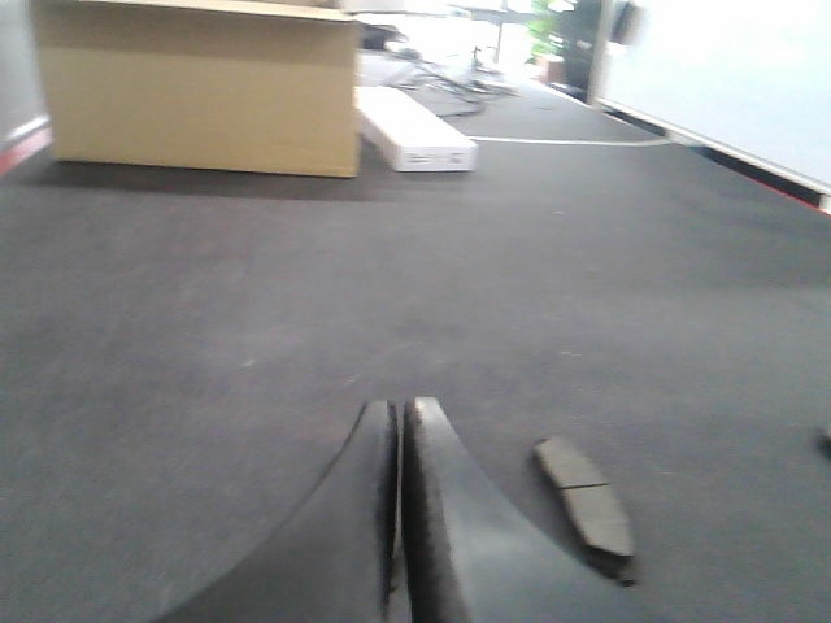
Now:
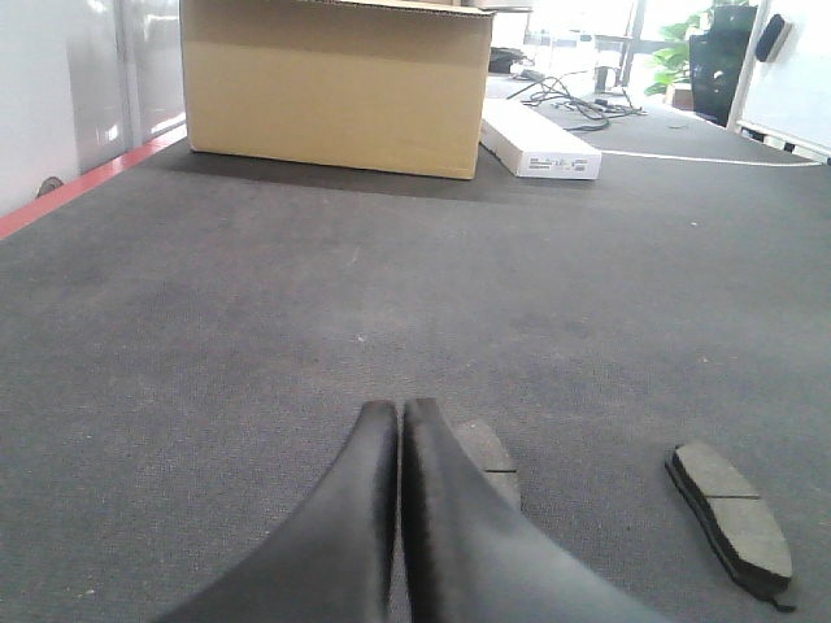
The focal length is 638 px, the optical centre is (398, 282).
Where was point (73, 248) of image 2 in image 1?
out of view
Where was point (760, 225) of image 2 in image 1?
[616, 209]
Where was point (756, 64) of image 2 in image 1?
[613, 46]
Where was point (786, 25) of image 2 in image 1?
[638, 10]
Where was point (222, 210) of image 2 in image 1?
[95, 229]
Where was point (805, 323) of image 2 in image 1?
[651, 307]
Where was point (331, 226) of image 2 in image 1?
[213, 239]
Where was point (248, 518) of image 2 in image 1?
[143, 567]
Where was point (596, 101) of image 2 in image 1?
[472, 83]
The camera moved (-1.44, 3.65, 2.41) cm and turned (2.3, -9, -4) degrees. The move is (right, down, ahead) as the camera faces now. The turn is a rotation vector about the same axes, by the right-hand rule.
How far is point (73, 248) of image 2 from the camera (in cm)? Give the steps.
In image 1: out of view, so can't triangulate
Depth by eye: about 64.0 cm
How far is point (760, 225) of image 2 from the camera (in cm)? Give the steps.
In image 1: (616, 209)
Lens distortion: small
With the camera's turn undone = (616, 209) rotated by (-2.3, 9, 4) degrees = (738, 251)
Shift in y = 251 - 225 = 26 px
Pixels from centre = 251 - 282 = -31 px
Depth = (focal length * move down - pixels from centre * move ahead) / shift = (638 * 3.65 - (-31) * 2.41) / 26 = (2328.7 - (-74.71)) / 26 = 2403.41 / 26 = 92.4 cm
